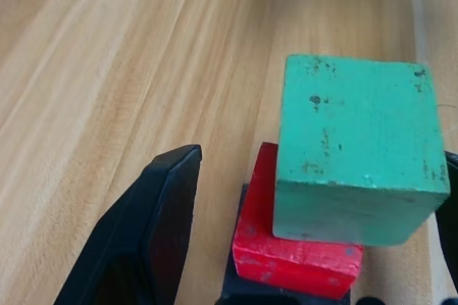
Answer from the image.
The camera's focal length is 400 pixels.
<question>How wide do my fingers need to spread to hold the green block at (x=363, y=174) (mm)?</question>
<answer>Maybe 41 mm.</answer>
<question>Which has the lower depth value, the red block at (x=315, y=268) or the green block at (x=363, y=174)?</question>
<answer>The green block is nearer the lens.</answer>
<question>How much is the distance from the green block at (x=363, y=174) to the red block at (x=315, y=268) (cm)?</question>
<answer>Roughly 4 cm.</answer>
